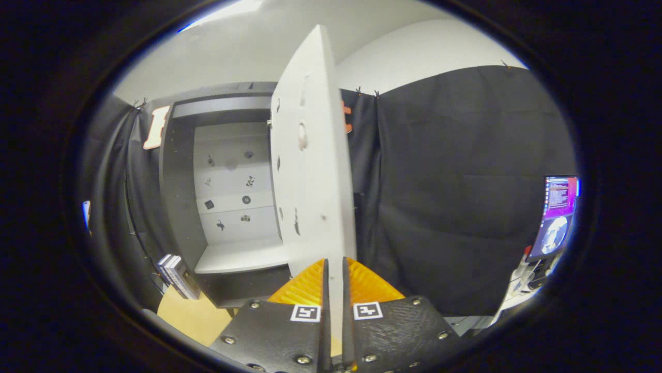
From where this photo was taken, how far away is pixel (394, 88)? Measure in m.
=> 0.949 metres, roughly.
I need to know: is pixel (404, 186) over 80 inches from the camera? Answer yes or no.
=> no
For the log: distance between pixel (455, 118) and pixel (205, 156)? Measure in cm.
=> About 123.5 centimetres apart.
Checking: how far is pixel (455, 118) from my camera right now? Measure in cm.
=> About 64.8 centimetres.
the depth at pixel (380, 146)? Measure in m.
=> I'd estimate 1.147 metres.
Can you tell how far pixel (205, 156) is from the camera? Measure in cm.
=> Its depth is about 56.5 centimetres.
